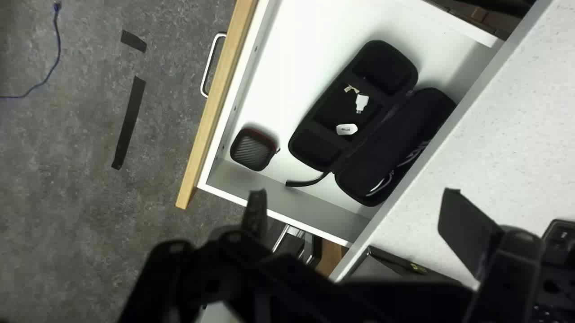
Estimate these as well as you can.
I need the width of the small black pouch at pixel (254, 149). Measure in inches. 2.9 in
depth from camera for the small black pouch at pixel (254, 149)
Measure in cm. 59.5 cm
